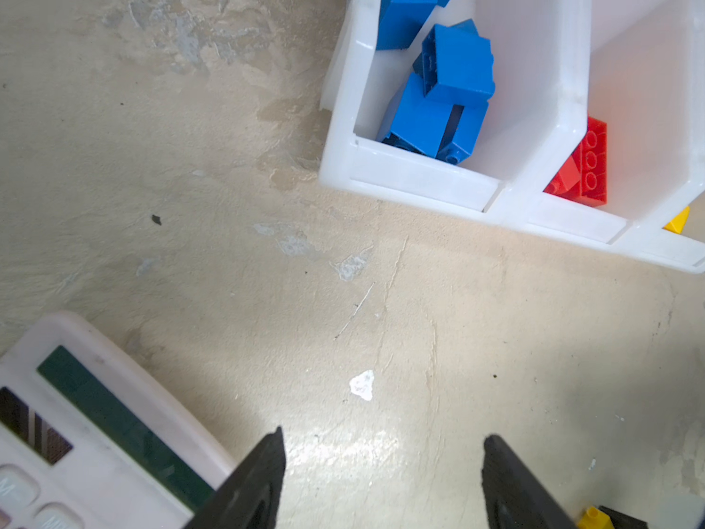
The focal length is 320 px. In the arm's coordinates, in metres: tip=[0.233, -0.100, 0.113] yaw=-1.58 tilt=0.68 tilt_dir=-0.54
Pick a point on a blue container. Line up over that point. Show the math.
Blue container: at (423, 180)
Going straight down, the gripper lands at: (315, 382)
Error right in the image ~ 0.050 m
Error up in the image ~ 0.108 m
Image right, in the arm's axes = (cos(yaw), sin(yaw)) = (cos(-1.58), sin(-1.58)) = (-0.009, -1.000)
Image up, in the arm's axes = (-sin(yaw), cos(yaw)) = (1.000, -0.009)
Move = error right * image right + error up * image up = 0.050 * (-0.009, -1.000) + 0.108 * (1.000, -0.009) = (0.108, -0.051) m
New position = tip + move = (0.233, -0.100) + (0.108, -0.051) = (0.341, -0.151) m
Distance to move = sqrt(0.108**2 + (-0.051)**2) = 0.119 m
Lined up before the move (within 0.02 m)? 0.119 >= 0.02, so no
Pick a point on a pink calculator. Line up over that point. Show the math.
Pink calculator: at (70, 441)
Going straight down, the gripper lands at: (315, 382)
Error right in the image ~ -0.102 m
Error up in the image ~ -0.008 m
Image right, in the arm's axes = (cos(yaw), sin(yaw)) = (cos(-1.58), sin(-1.58)) = (-0.009, -1.000)
Image up, in the arm's axes = (-sin(yaw), cos(yaw)) = (1.000, -0.009)
Move = error right * image right + error up * image up = -0.102 * (-0.009, -1.000) + (-0.008) * (1.000, -0.009) = (-0.007, 0.102) m
New position = tip + move = (0.233, -0.100) + (-0.007, 0.102) = (0.226, 0.002) m
Distance to move = sqrt((-0.007)**2 + 0.102**2) = 0.102 m
Lined up before the move (within 0.02 m)? 0.102 >= 0.02, so no
